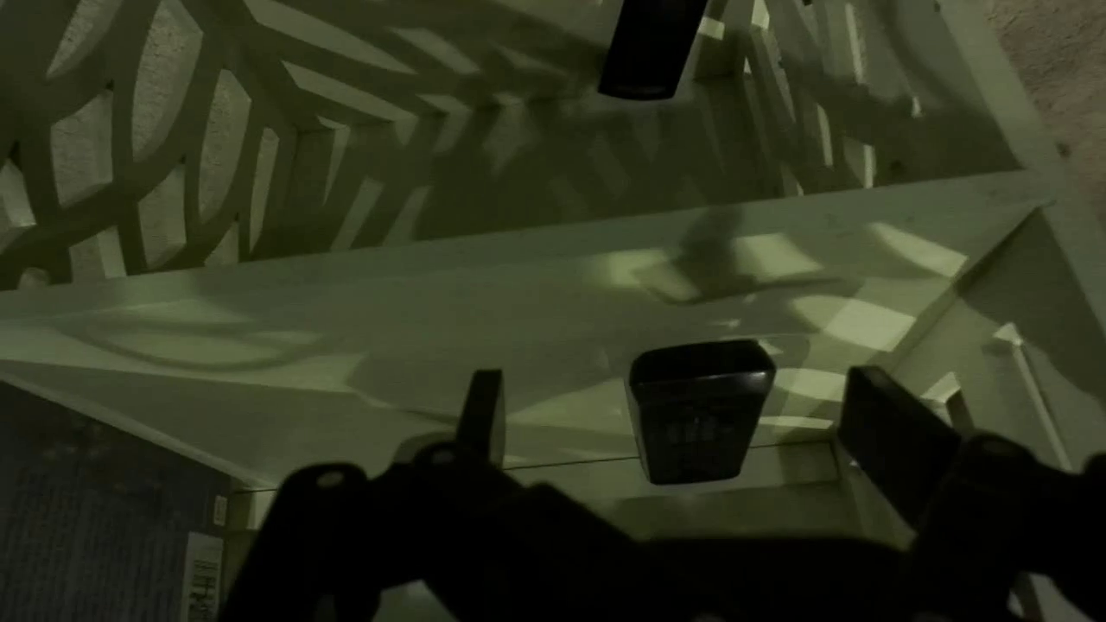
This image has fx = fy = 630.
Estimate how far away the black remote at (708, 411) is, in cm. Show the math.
Real span ~ 5.2 cm
Opposite edges: (631, 421), (763, 405)
Apparent span = sqrt((763 - 631)**2 + (421 - 405)**2) = 133 px
Distance = focal length * real span / apparent span = 630 * 5.2 / 133 = 24.6 cm
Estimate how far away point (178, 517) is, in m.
0.31
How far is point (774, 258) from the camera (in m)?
0.19
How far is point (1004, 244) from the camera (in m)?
0.19
